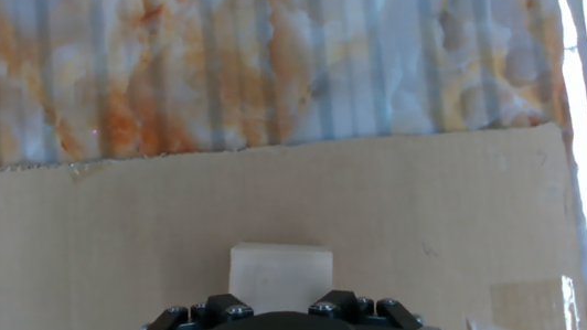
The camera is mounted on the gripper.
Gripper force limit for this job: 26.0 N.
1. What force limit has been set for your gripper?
The gripper force limit is 26.0 N.
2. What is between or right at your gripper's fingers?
A pale, whitish block
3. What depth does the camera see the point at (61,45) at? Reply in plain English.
Depth: 36.5 cm.
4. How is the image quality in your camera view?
The image is somewhat soft and grainy, with faint dark bands across the upper part.
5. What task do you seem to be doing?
Picking up or placing a block
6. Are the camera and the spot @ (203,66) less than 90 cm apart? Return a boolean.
True
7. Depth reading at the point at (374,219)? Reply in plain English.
The camera is 35.2 cm from the point at (374,219).
